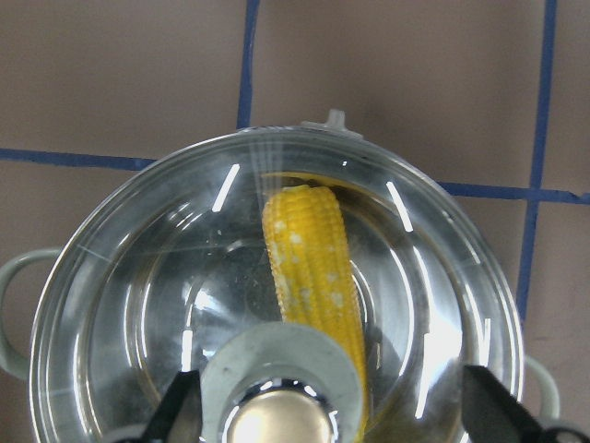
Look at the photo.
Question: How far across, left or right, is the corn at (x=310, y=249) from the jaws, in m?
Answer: Roughly 0.005 m to the left for the corn at (x=310, y=249).

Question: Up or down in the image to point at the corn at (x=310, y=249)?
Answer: Up from the camera's view.

